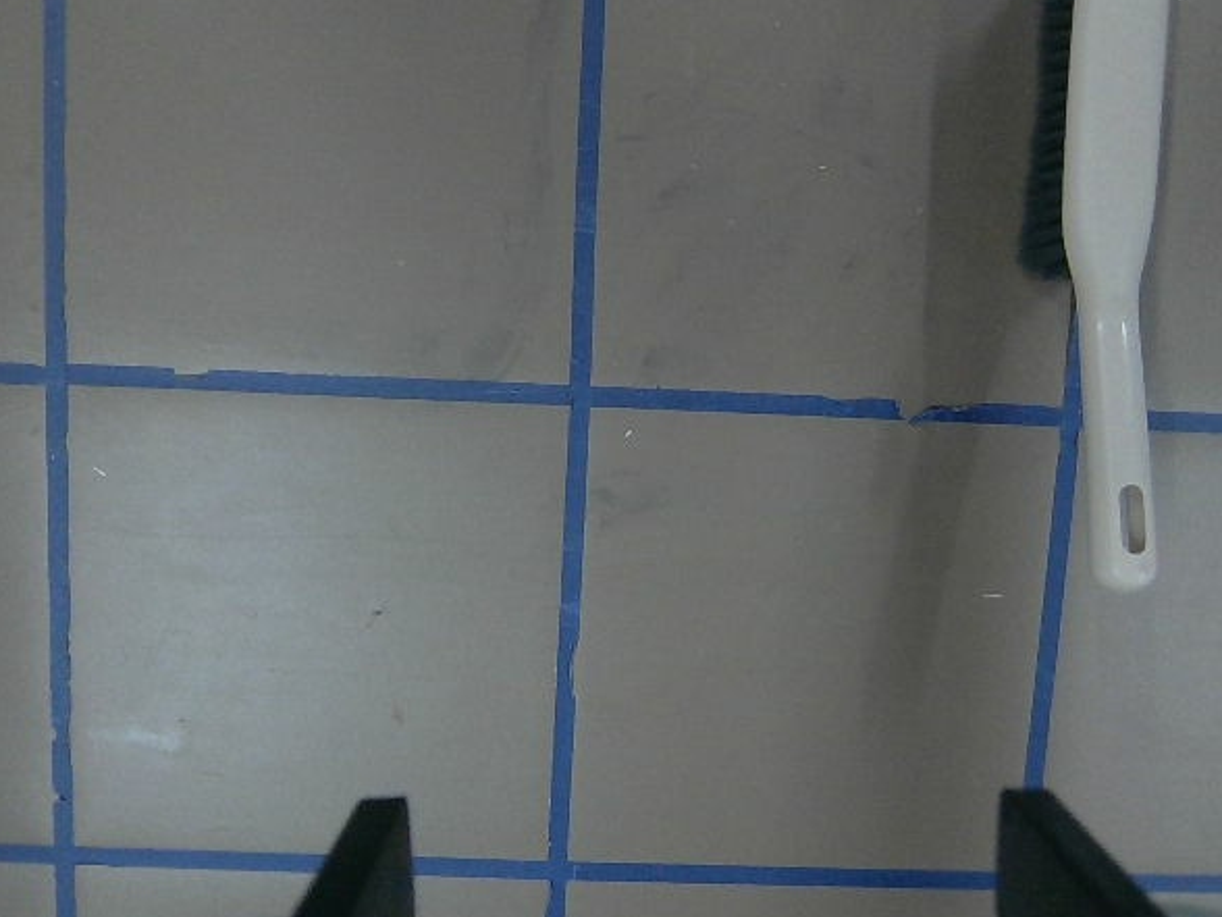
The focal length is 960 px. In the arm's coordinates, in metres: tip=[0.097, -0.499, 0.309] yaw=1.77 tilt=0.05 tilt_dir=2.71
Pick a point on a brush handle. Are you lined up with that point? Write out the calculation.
Brush handle: at (1119, 17)
Where the gripper would land: (635, 555)
Error right in the picture ≈ 0.202 m
Error up in the picture ≈ 0.228 m
Picture right, in the arm's axes = (cos(yaw), sin(yaw)) = (cos(1.77), sin(1.77)) = (-0.198, 0.980)
Picture up, in the arm's axes = (-sin(yaw), cos(yaw)) = (-0.980, -0.198)
Move = error right × picture right + error up × picture up = 0.202 × (-0.198, 0.980) + 0.228 × (-0.980, -0.198) = (-0.263, 0.153) m
Target = tip + move = (0.097, -0.499) + (-0.263, 0.153) = (-0.166, -0.346) m
Length of the move = √((-0.263)² + 0.153²) = 0.304 m
Lined up (within 0.02 m)? 0.304 ≥ 0.02, so no
